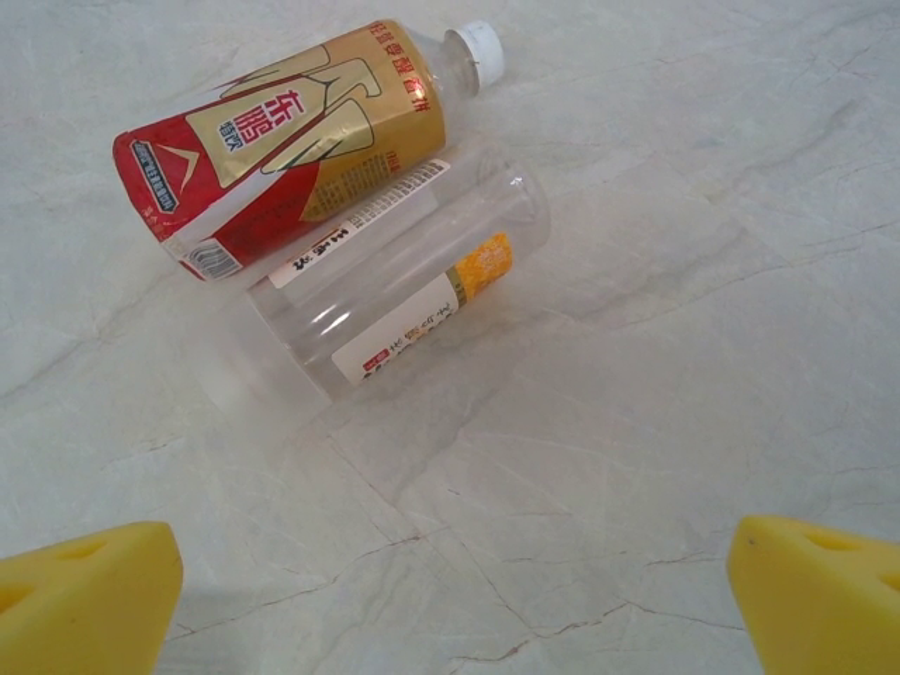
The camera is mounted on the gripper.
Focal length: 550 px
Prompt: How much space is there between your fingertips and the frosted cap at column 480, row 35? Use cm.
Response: Something like 24.7cm.

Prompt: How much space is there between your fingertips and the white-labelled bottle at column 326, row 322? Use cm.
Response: Something like 12.9cm.

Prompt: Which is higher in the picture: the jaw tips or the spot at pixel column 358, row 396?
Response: The spot at pixel column 358, row 396 is higher in the picture.

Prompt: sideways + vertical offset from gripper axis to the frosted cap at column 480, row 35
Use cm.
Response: Move the gripper 1.5cm to the right and 8.7cm up.

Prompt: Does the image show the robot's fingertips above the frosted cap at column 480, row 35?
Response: No.

